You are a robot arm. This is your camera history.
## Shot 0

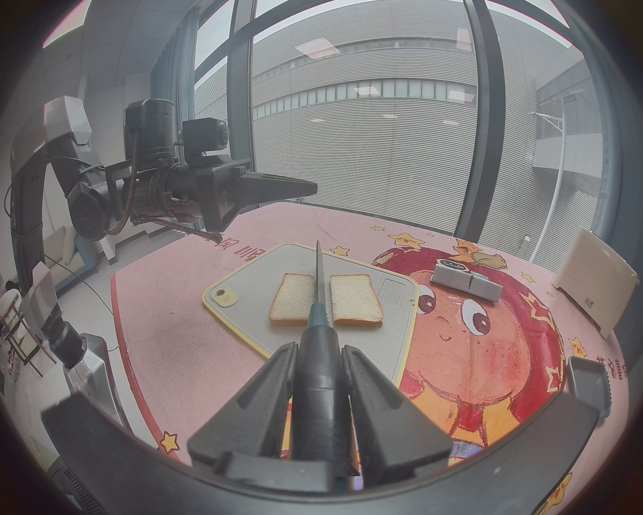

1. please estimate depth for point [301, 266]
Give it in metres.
About 0.28 metres
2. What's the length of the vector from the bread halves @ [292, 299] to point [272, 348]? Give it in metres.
About 0.06 metres
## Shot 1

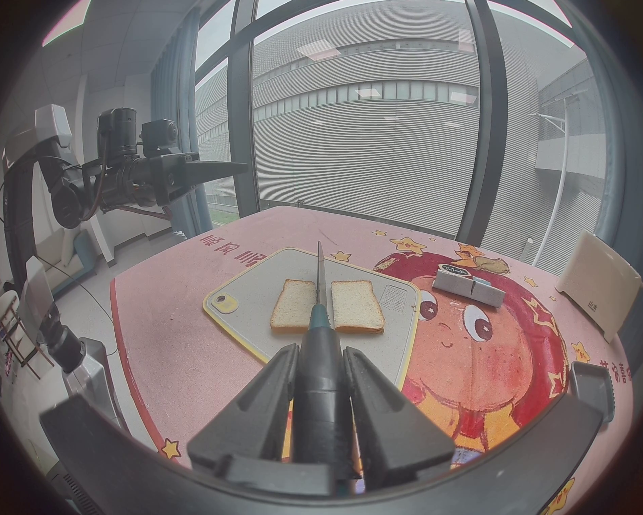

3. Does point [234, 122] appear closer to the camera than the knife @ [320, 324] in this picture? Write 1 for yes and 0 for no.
0
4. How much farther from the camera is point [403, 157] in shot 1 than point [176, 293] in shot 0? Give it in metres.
0.50 metres
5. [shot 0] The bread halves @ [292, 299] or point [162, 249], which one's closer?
The bread halves @ [292, 299]
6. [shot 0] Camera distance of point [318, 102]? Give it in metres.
About 0.77 metres
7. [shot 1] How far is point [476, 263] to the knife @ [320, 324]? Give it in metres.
About 0.40 metres
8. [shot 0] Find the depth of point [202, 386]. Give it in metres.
About 0.12 metres
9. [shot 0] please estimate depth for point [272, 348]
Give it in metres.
About 0.15 metres
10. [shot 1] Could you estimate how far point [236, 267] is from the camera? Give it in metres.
About 0.29 metres
